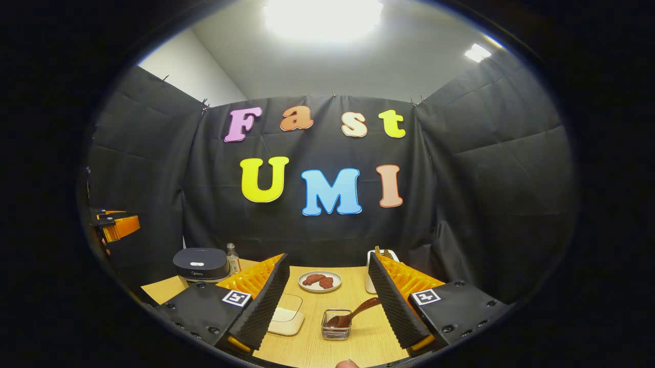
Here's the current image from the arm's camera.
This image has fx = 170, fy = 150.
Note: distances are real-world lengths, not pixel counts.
I'd like to know the distance between pixel column 329, row 242 and pixel column 430, row 164.
Answer:
Taking depth into account, pixel column 329, row 242 and pixel column 430, row 164 are 100.1 cm apart.
Tell me how far into the scene pixel column 340, row 270 sits, measured from the camera.
Answer:
Pixel column 340, row 270 is at a depth of 82.9 cm.
Where along the depth axis is pixel column 434, row 265, counting from the camera?
Answer:
Pixel column 434, row 265 appears at a camera distance of 88.6 cm.
Tell me the distance from the viewpoint to pixel column 340, row 263.
Answer:
Measured from the camera, pixel column 340, row 263 is 100.7 cm away.
Assess if pixel column 424, row 148 is at a larger distance from the camera than pixel column 307, row 270. (Y/N)
Answer:
Y
I want to know how far pixel column 430, row 164 is from the camera.
Answer:
From the viewpoint of this photo, pixel column 430, row 164 is 109.2 cm away.
Give me the range from the camera to pixel column 329, row 242.
Answer:
The distance from the camera to pixel column 329, row 242 is 102.3 cm.
How far apart are pixel column 340, row 270 and pixel column 434, row 265 in real space, point to point?
Answer:
The straight-line distance between pixel column 340, row 270 and pixel column 434, row 265 is 73.8 cm.
